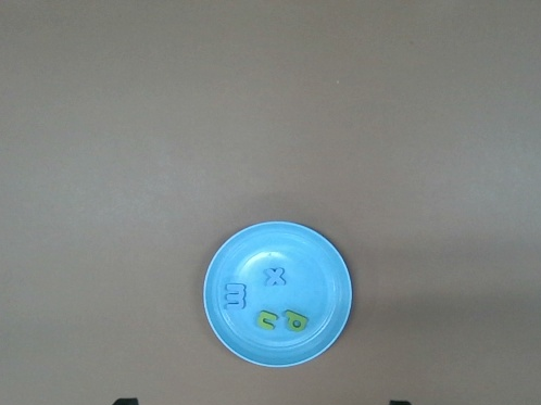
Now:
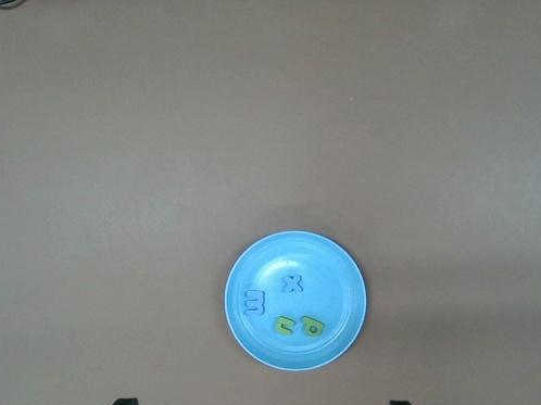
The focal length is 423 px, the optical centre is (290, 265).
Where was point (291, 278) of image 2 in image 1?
[274, 271]
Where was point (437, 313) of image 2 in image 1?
[424, 307]
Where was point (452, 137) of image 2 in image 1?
[442, 124]
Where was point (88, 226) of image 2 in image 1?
[56, 214]
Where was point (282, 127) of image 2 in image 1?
[265, 110]
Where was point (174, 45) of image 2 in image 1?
[147, 18]
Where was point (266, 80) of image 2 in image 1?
[248, 60]
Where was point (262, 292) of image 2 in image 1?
[243, 285]
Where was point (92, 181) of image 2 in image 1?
[60, 166]
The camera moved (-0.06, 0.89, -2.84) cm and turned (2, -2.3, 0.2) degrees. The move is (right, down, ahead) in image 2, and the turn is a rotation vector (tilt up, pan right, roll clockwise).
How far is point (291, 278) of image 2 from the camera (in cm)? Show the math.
Match in image 1: (274, 271)
Lens distortion: small
Without the rotation = (274, 271) rotated by (-2, 2.3, -0.2) degrees = (291, 286)
Shift in y = 286 - 278 = 8 px, too small to triangulate
Depth: about 61.3 cm
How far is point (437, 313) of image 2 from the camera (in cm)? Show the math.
Match in image 1: (424, 307)
Lens distortion: small
Without the rotation = (424, 307) rotated by (-2, 2.3, -0.2) degrees = (444, 322)
Shift in y = 322 - 313 = 9 px, too small to triangulate
Depth: about 61.4 cm
